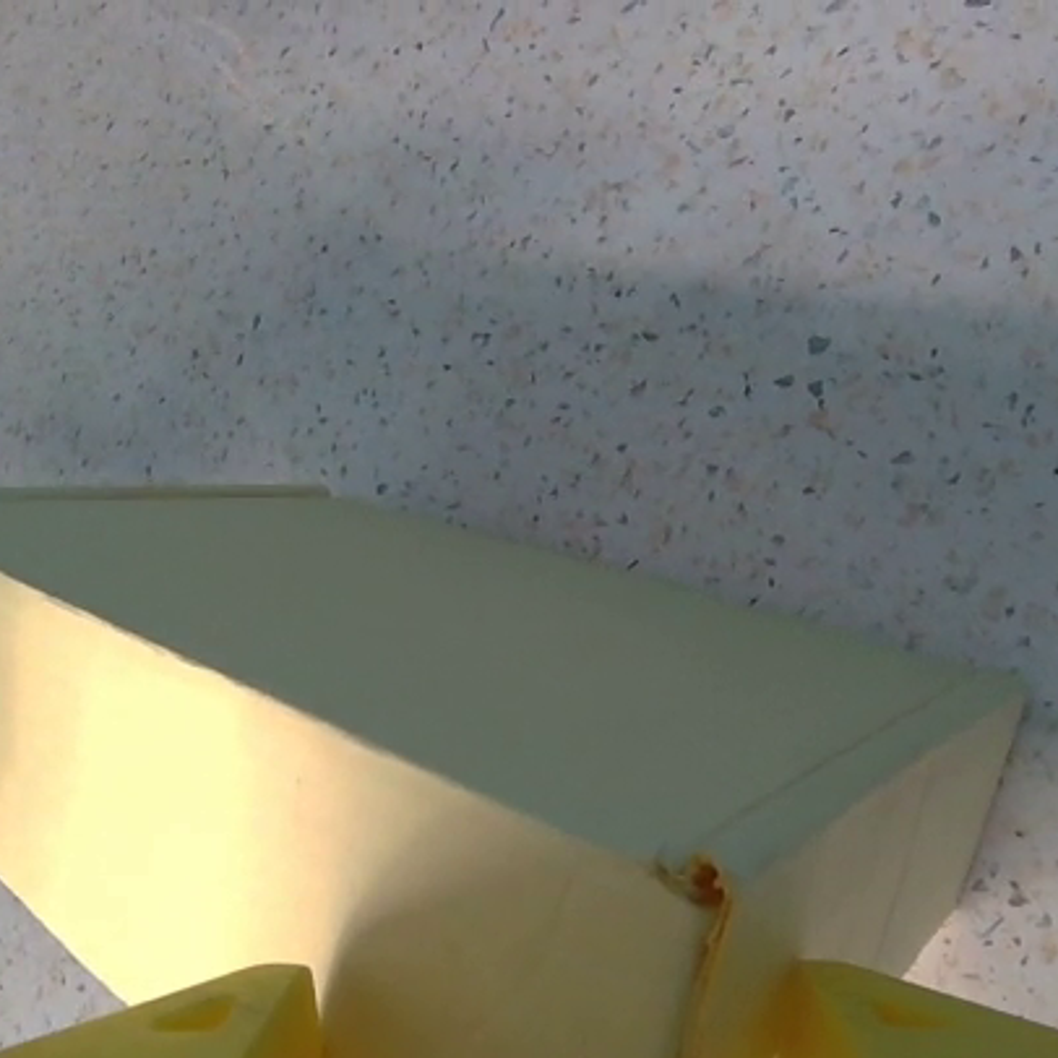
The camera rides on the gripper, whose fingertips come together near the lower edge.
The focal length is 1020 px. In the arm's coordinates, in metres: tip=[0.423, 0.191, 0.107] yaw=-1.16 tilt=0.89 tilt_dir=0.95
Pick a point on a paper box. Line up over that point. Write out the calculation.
Paper box: at (551, 806)
Where the gripper would land: (542, 1014)
Gap right in the image ~ 0.008 m
Gap up in the image ~ 0.017 m
Image right, in the arm's axes = (cos(yaw), sin(yaw)) = (cos(-1.16), sin(-1.16)) = (0.399, -0.917)
Image up, in the arm's axes = (-sin(yaw), cos(yaw)) = (0.917, 0.399)
Move = gap right * image right + gap up * image up = 0.008 * (0.399, -0.917) + 0.017 * (0.917, 0.399) = (0.019, -0.001) m
Goal = tip + move = (0.423, 0.191) + (0.019, -0.001) = (0.442, 0.190) m
Length of the move = sqrt(0.019**2 + (-0.001)**2) = 0.019 m
Lined up to begin with (within 0.02 m)? 0.019 < 0.02, so yes
